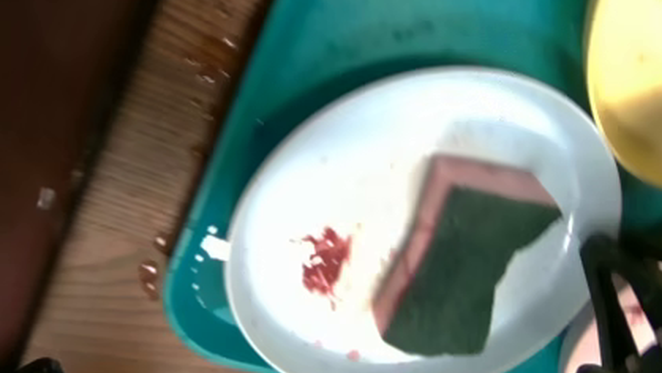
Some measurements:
Quick one: the point at (160, 15) or the point at (338, 310), which is farther out from the camera? -> The point at (338, 310)
Tell me the distance from the viewpoint to the point at (414, 252). -> ~24.5 centimetres
How do the point at (525, 187) and the point at (120, 37) compare, which is closer to the camera? -> The point at (120, 37)
